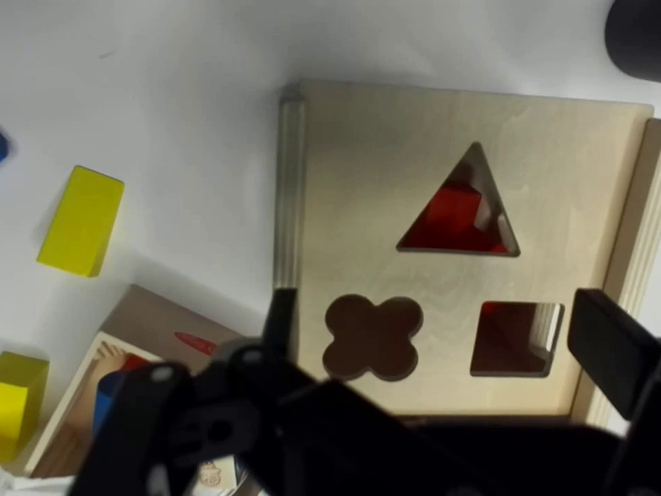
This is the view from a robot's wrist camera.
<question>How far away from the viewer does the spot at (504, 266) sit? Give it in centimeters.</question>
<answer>The camera is 18.3 cm from the spot at (504, 266).</answer>
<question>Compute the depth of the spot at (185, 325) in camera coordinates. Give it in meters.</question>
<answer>It's 0.304 m away.</answer>
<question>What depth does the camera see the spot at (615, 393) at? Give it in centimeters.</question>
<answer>It's roughly 13.2 cm from the lens.</answer>
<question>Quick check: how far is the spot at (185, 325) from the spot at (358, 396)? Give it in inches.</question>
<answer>Around 9.1 in.</answer>
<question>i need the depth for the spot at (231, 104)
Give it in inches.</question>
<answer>Around 11.2 in.</answer>
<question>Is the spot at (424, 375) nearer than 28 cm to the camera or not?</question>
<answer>Yes.</answer>
